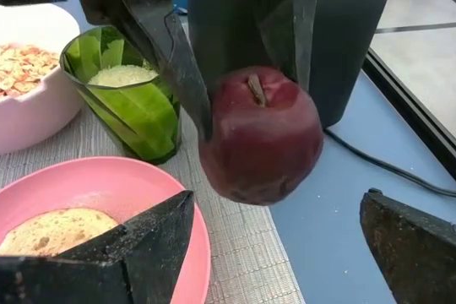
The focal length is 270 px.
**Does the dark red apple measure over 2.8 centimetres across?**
yes

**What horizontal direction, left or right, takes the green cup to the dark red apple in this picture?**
right

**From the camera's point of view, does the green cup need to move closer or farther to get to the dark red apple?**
closer

